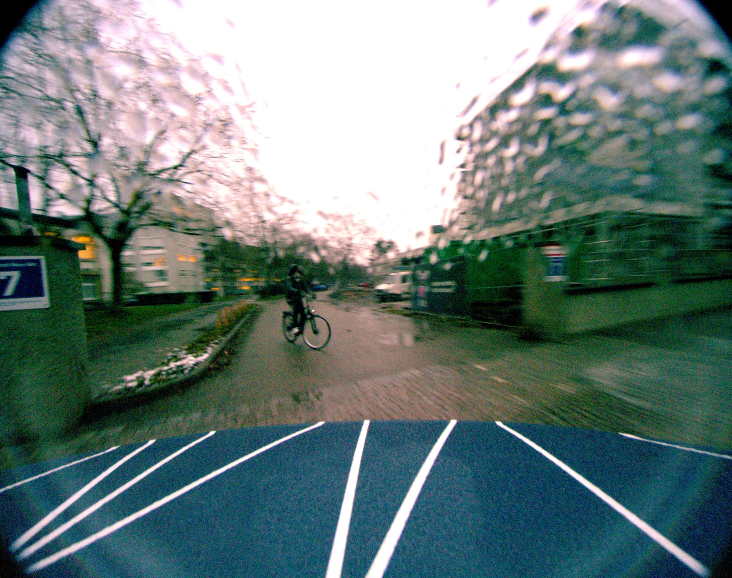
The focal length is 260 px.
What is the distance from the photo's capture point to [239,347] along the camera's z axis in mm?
6502

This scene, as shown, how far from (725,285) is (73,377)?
48.8 feet

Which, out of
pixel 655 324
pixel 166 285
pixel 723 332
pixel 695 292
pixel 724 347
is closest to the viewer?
pixel 724 347

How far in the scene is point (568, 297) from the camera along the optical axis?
17.0ft

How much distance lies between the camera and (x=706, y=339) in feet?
16.9

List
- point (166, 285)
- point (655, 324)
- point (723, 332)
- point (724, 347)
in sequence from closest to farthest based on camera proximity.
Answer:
point (724, 347), point (723, 332), point (655, 324), point (166, 285)

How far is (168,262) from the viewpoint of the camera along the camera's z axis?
159 ft

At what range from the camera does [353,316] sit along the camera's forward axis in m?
11.9

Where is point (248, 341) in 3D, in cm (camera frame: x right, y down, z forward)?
(-329, 138, 713)

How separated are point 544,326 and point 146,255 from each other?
207ft

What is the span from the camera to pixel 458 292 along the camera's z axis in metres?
7.42

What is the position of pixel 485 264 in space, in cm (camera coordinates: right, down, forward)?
(450, -106, 976)

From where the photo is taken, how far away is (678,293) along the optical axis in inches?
267

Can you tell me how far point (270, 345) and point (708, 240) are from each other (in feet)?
123

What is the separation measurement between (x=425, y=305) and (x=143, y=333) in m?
9.65

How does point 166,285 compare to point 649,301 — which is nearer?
point 649,301

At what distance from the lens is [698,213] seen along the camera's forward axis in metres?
19.9

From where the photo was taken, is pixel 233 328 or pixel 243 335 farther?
pixel 233 328

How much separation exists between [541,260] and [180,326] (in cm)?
1160

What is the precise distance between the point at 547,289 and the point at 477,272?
5004 millimetres

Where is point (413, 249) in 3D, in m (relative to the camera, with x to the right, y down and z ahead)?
(6.78, -6.23, 37.90)

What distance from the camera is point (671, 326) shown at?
6229 millimetres

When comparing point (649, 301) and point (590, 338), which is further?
point (649, 301)
